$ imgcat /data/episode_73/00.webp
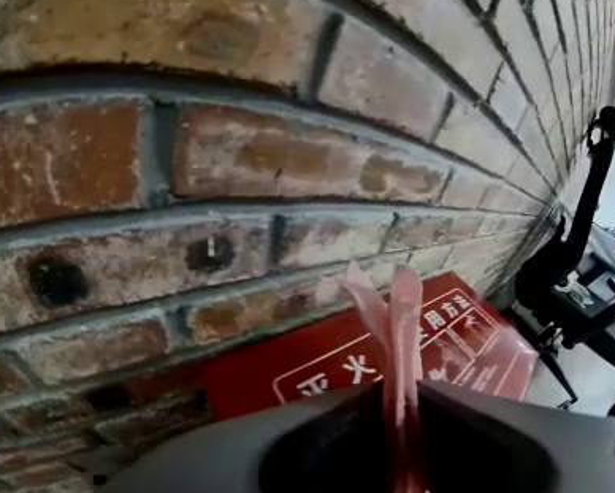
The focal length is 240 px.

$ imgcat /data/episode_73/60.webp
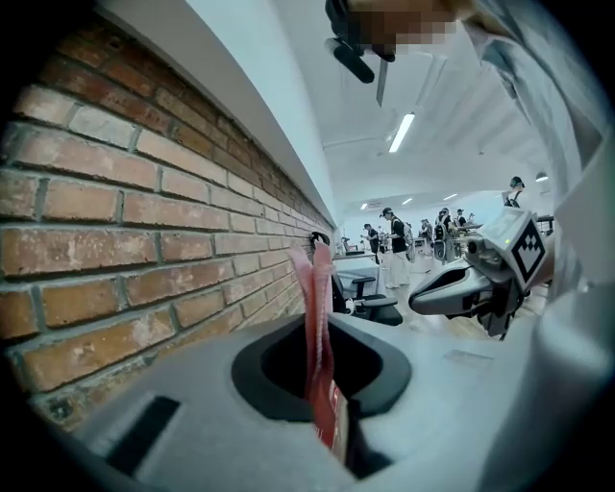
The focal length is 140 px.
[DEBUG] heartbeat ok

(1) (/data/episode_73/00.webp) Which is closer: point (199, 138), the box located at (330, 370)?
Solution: Point (199, 138)
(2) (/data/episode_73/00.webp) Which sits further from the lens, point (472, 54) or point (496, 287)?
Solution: Point (496, 287)
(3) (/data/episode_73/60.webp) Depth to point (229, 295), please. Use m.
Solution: Approx. 0.314 meters
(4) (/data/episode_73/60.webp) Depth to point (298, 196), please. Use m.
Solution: Approx. 1.035 meters
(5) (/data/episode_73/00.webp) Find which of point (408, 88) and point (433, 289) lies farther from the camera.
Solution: Point (433, 289)
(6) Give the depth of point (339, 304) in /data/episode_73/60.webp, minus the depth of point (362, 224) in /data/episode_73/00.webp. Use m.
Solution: 0.846 meters
